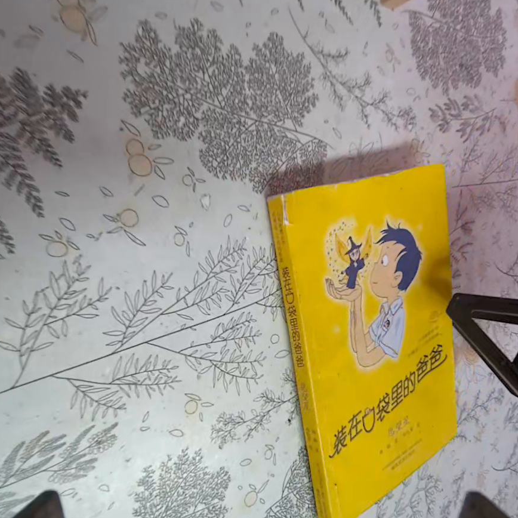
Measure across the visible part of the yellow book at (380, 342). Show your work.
Real size ~ 21.1 cm
Edges: (355, 181), (402, 480)
Size in the image = sqrt((402 - 355)**2 + (480 - 181)**2) = 303 px
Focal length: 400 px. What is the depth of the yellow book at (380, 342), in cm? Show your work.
Distance from the camera = focal length * real size / size in the image = 400 * 21.1 / 303 = 27.9 cm
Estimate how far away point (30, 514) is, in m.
0.084
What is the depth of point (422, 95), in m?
0.310
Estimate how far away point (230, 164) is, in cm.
21.6
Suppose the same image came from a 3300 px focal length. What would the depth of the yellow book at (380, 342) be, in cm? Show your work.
Distance from the camera = focal length * real size / size in the image = 3300 * 21.1 / 303 = 229.8 cm
